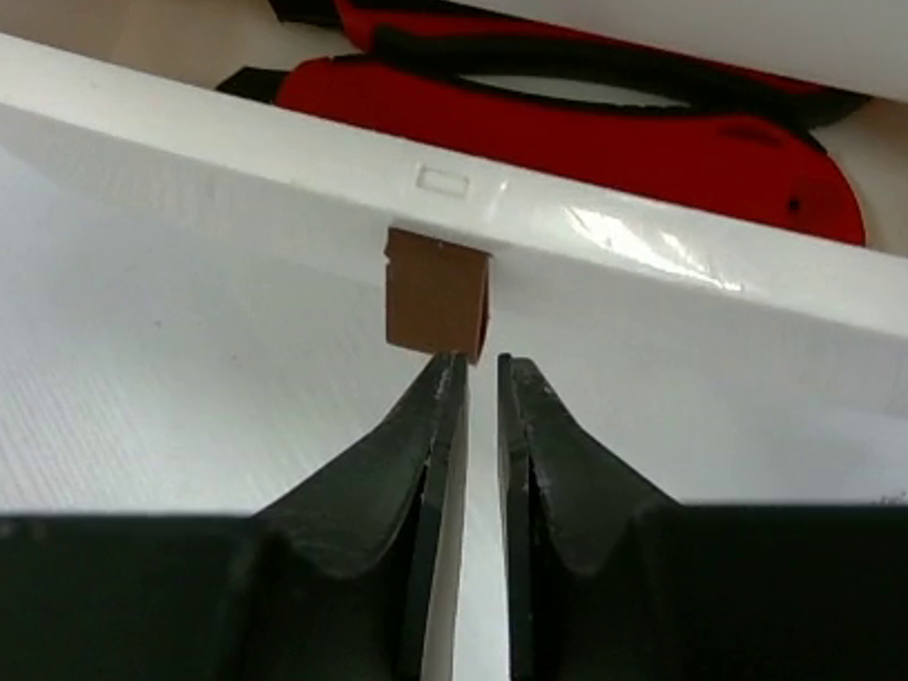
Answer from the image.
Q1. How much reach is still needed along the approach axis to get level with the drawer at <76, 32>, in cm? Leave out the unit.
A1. 10.1

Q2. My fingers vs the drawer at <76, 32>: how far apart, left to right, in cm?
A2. left by 10.1

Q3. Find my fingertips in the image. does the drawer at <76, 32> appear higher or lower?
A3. higher

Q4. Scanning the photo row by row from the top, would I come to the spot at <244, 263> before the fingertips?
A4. yes

